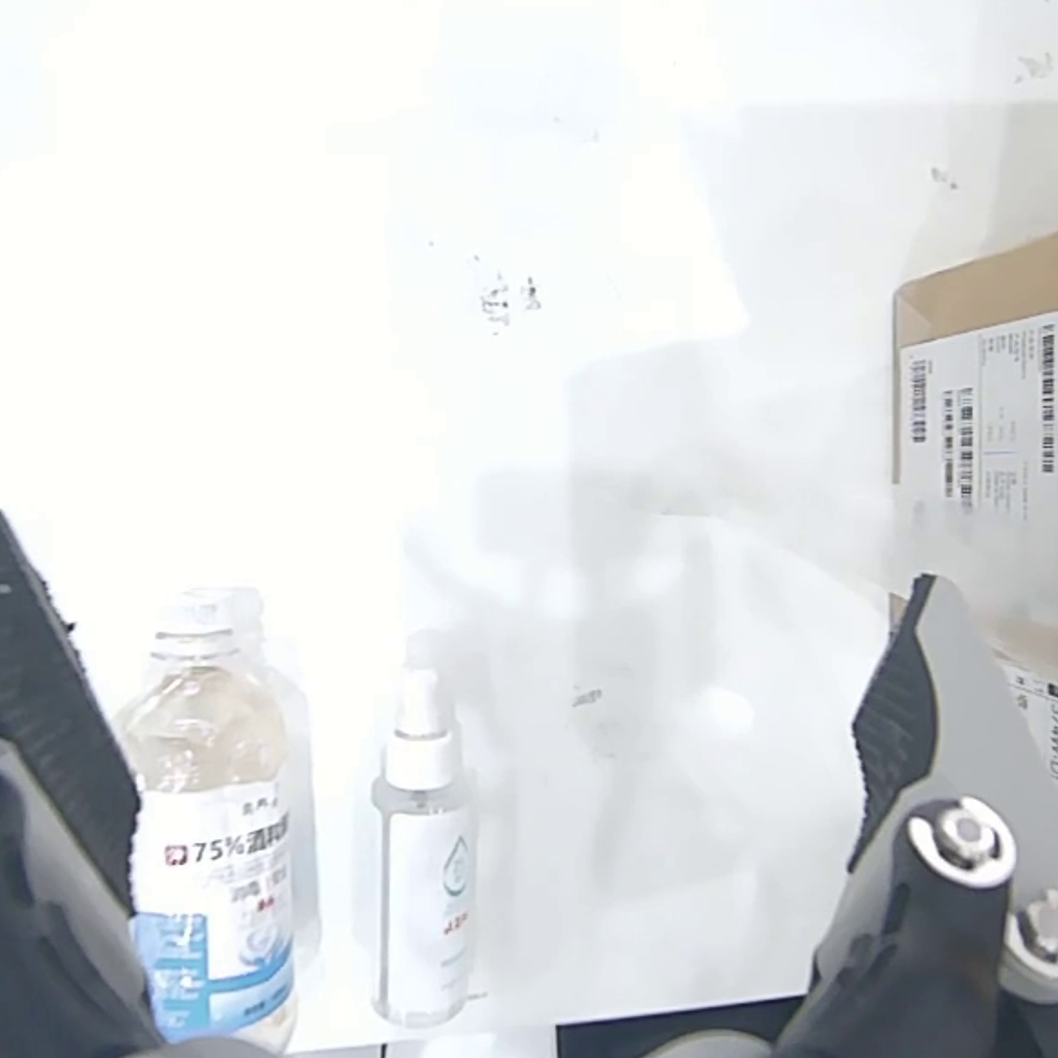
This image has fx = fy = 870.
(1) How much is the width of the bottle near column 419, row 796?
Solution: ~3.7 centimeters
(2) Let me know the length of the bottle near column 419, row 796.
Solution: ~14.2 centimeters
